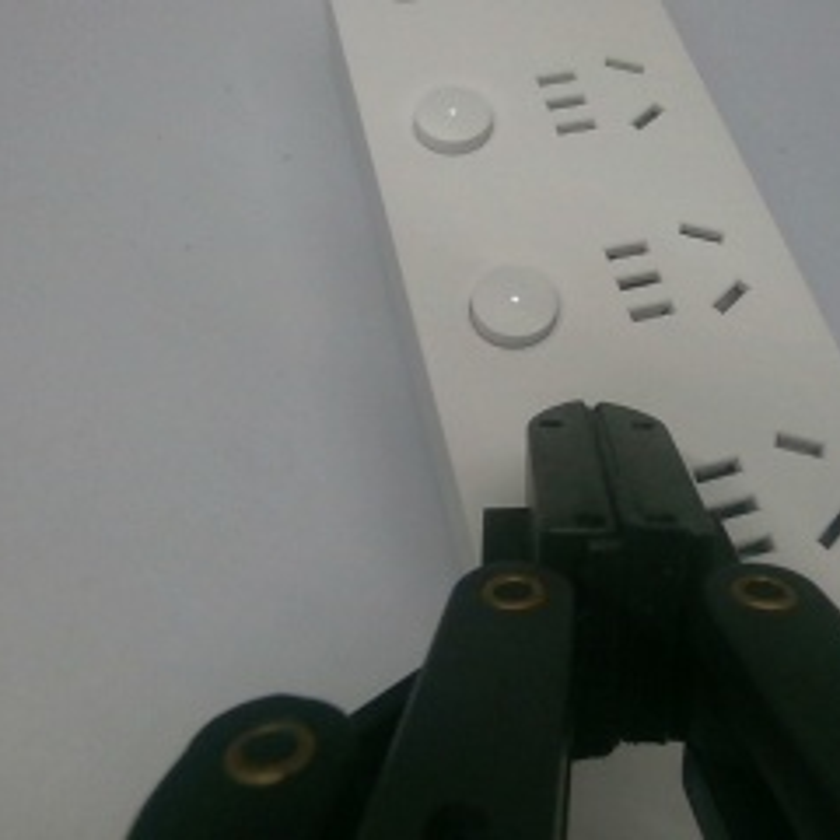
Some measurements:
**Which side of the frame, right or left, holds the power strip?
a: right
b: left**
a: right

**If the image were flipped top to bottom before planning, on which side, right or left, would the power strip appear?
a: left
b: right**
b: right

